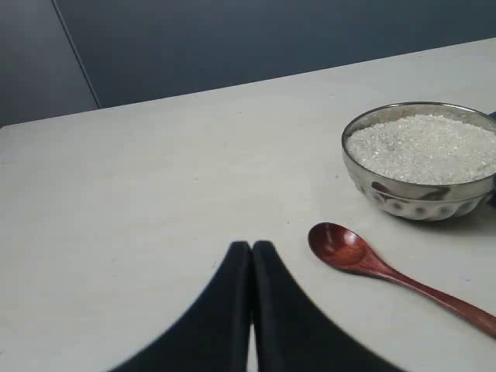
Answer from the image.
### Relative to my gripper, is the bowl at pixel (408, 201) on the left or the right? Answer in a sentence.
The bowl at pixel (408, 201) is positioned to the gripper's right.

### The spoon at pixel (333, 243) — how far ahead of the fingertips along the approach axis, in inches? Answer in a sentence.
The remaining forward travel before the fingers are even with the spoon at pixel (333, 243) is 7.5 inches.

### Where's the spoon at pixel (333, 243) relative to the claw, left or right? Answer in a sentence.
Aligning the TCP with the spoon at pixel (333, 243) requires a shift to the right.

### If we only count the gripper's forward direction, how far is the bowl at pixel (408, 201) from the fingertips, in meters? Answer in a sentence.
The gripper's remaining advance to be level with the bowl at pixel (408, 201) is 0.173 meters.

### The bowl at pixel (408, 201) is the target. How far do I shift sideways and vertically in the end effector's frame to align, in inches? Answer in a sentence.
Aligning the claw with the bowl at pixel (408, 201) in gripper coordinates takes 4.9 inches right and 2.3 inches down.

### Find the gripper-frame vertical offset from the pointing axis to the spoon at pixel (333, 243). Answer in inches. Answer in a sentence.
The gripper's vertical error to the spoon at pixel (333, 243), expressed in its own frame, is 4.2 inches down.

